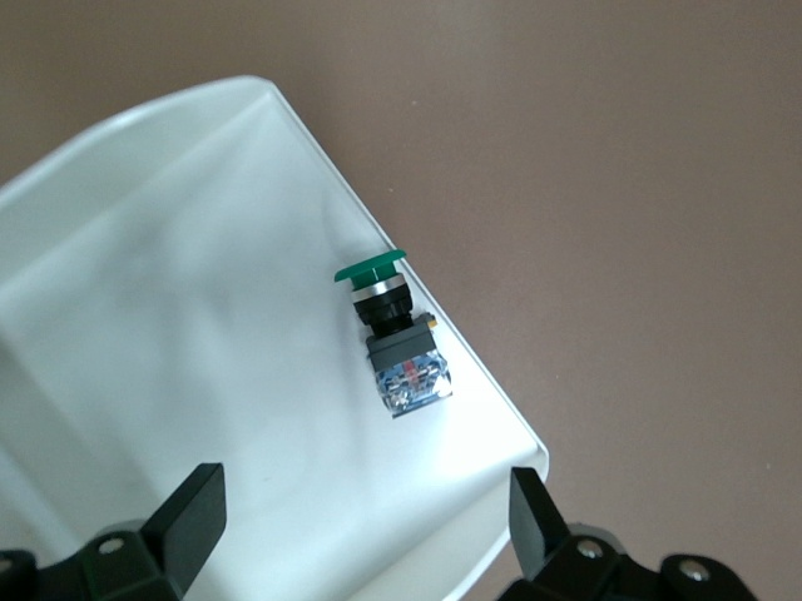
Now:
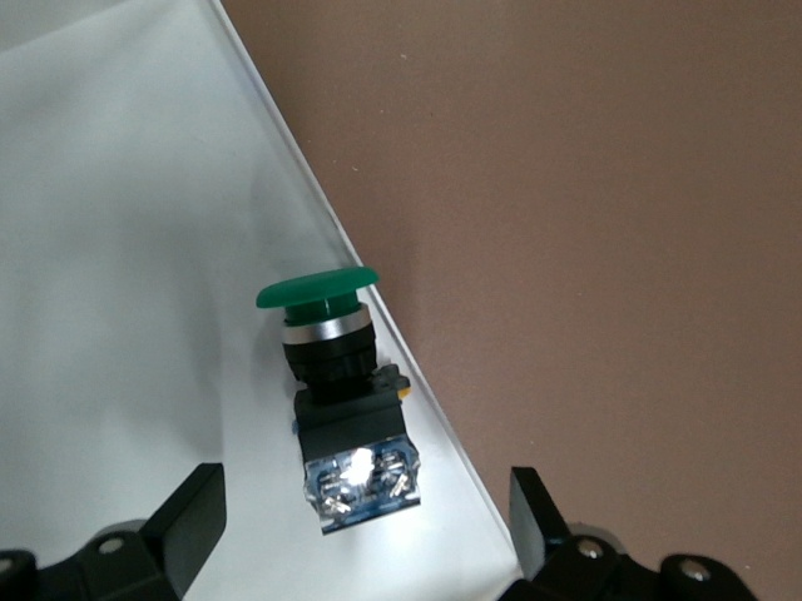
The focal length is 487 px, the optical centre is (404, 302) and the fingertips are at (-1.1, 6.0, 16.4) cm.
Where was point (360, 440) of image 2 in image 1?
[408, 356]
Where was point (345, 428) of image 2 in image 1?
[397, 350]
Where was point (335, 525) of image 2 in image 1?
[399, 411]
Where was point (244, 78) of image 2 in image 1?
[310, 148]
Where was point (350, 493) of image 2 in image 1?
[406, 391]
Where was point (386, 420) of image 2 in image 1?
[422, 342]
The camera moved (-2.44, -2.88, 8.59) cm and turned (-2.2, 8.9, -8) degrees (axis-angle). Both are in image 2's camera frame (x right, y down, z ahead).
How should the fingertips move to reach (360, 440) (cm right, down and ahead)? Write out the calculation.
In image 1: (408, 356)
Lens distortion: small
Without the rotation = (408, 356) rotated by (2.2, -8.9, 8) degrees = (326, 332)
Shift in y = 332 - 440 = -108 px
Pixels from centre = 332 - 302 = 30 px
Depth = (focal length * move down - pixels from centre * move ahead) / shift = (487 * (-2.88) - 30 * 8.59) / (-108) = (-1402.56 - 257.7) / (-108) = -1660.26 / (-108) = 15.4 cm
Right of the camera = (x - centre x) * depth / focal length = (360 - 404) * 15.4 / 487 = -1.4 cm
Down from the camera = (y - centre y) * depth / focal length = (440 - 302) * 15.4 / 487 = 4.4 cm
From the fingertips = (right, down, depth) - fingertips = (-1.4, 4.4, 15.4) - (-1.1, 6.0, 16.4) = (-0.3, -1.6, -1.0) cm
Between the fingers? maybe
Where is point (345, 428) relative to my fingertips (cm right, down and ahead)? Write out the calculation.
In image 1: (397, 350)
Lens distortion: small
Without the rotation = (397, 350) rotated by (2.2, -8.9, 8) degrees = (315, 325)
Shift in y = 325 - 428 = -103 px
Pixels from centre = 325 - 302 = 23 px
Depth = (focal length * move down - pixels from centre * move ahead) / shift = (487 * (-2.88) - 23 * 8.59) / (-103) = (-1402.56 - 197.57) / (-103) = -1600.13 / (-103) = 15.5 cm
Right of the camera = (x - centre x) * depth / focal length = (345 - 404) * 15.5 / 487 = -1.9 cm
Down from the camera = (y - centre y) * depth / focal length = (428 - 302) * 15.5 / 487 = 4.0 cm
From the fingertips = (right, down, depth) - fingertips = (-1.9, 4.0, 15.5) - (-1.1, 6.0, 16.4) = (-0.8, -2.0, -0.9) cm
Between the fingers? no
